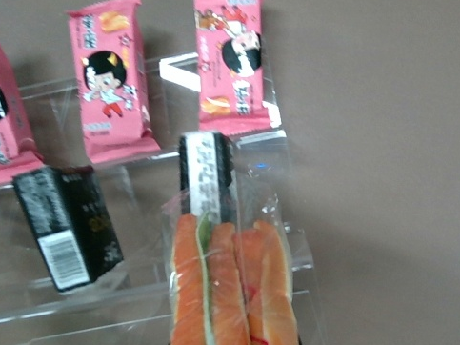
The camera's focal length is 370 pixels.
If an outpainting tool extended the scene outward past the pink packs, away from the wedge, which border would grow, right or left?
left

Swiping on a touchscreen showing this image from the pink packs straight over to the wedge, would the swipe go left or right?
right

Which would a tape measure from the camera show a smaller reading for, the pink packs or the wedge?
the wedge

